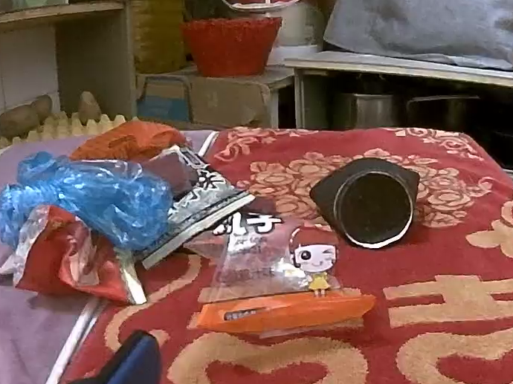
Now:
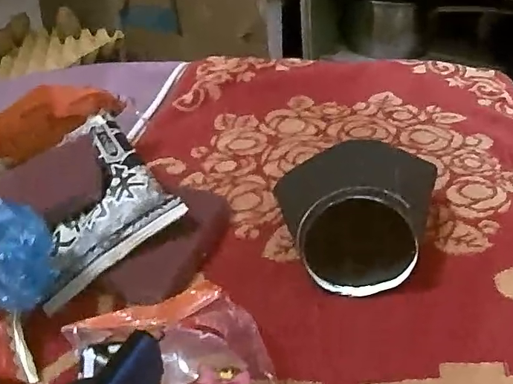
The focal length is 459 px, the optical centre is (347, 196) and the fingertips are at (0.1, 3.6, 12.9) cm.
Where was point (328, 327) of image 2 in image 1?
[356, 263]
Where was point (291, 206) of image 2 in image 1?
[326, 194]
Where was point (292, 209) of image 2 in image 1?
[327, 195]
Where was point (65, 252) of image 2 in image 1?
[168, 220]
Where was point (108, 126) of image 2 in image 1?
[186, 151]
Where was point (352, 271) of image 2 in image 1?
[370, 230]
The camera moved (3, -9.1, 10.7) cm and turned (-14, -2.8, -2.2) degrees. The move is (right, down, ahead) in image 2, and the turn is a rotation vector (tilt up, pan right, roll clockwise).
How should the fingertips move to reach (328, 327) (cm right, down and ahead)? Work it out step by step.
In image 1: (356, 263)
Lens distortion: small
With the camera's turn undone = (356, 263) rotated by (14, 2.8, 2.2) degrees = (378, 151)
Shift in y = 151 − 327 = -176 px
Pixels from centre = 151 − 196 = -45 px
Depth = (focal length × move down − pixels from centre × move ahead) / shift = (459 × (-9.1) − (-45) × 10.7) / (-176) = (-4176.9 − (-481.5)) / (-176) = -3695.4 / (-176) = 21.0 cm
Right of the camera ≈ -0.9 cm
Down from the camera ≈ 6.2 cm
From the fingertips = (right, down, depth) − fingertips = (-0.9, 6.2, 21.0) − (0.1, 3.6, 12.9) = (-1.0, 2.6, 8.1) cm
If I closed now, would that point be between the fingertips? no
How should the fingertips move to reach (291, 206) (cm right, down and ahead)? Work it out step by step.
In image 1: (326, 194)
Lens distortion: small
With the camera's turn undone = (326, 194) rotated by (14, 2.8, 2.2) degrees = (351, 79)
Shift in y = 79 − 206 = -127 px
Pixels from centre = 79 − 196 = -117 px
Depth = (focal length × move down − pixels from centre × move ahead) / shift = (459 × (-9.1) − (-117) × 10.7) / (-127) = (-4176.9 − (-1251.9)) / (-127) = -2925 / (-127) = 23.0 cm
Right of the camera = (x − centre x) × depth / focal length = (291 − 347) × 23.0 / 459 = -2.8 cm
Down from the camera = (y − centre y) × depth / focal length = (206 − 196) × 23.0 / 459 = 0.5 cm
From the fingertips = (right, down, depth) − fingertips = (-2.8, 0.5, 23.0) − (0.1, 3.6, 12.9) = (-2.9, -3.1, 10.1) cm
If I closed now, would that point be between the fingertips? no
